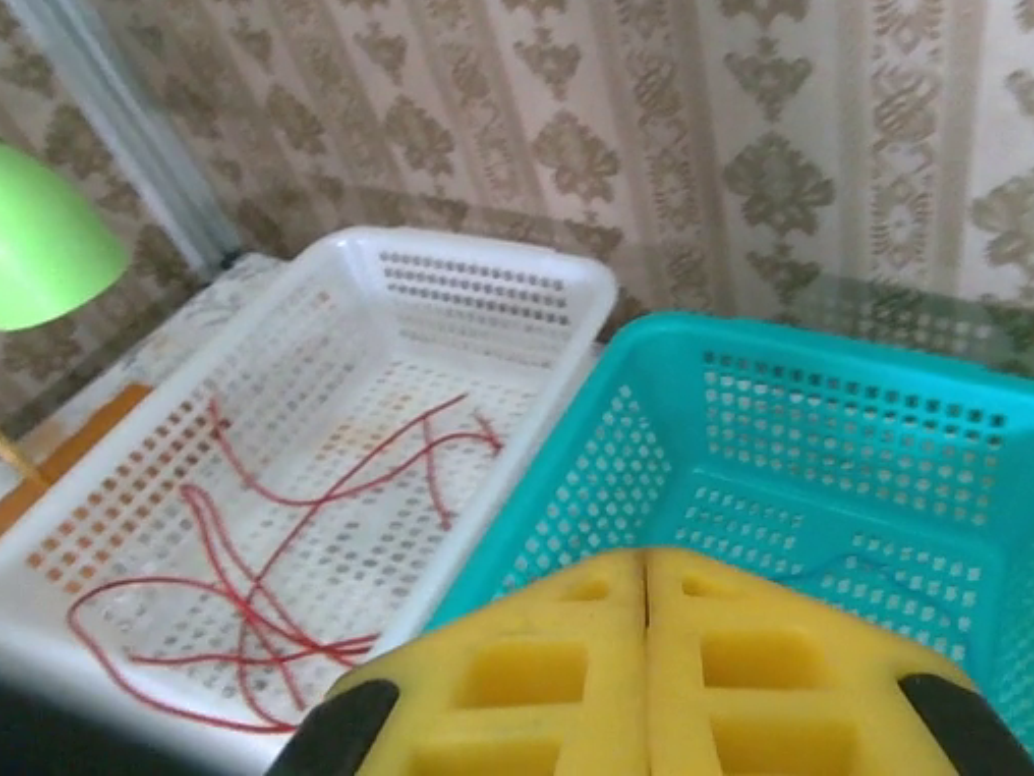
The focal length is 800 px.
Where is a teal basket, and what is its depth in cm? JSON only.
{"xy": [874, 379], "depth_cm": 42.4}
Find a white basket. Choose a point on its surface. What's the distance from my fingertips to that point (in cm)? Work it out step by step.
Where the fingertips would meet: at (644, 589), depth ~ 9.3 cm
White basket: at (487, 257), depth ~ 56.0 cm
Forward = object depth - fingertip depth = 56.0 - 9.3 = 46.7 cm
Right of the fingertips ~ -10.5 cm
Down from the fingertips ~ -5.6 cm
Straight-line distance = sqrt(forward**2 + right**2 + down**2) = sqrt(46.7**2 + (-10.5)**2 + (-5.6)**2) = 48.2 cm
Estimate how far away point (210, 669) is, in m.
0.47
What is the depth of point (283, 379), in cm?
57.9
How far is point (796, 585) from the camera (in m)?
0.44
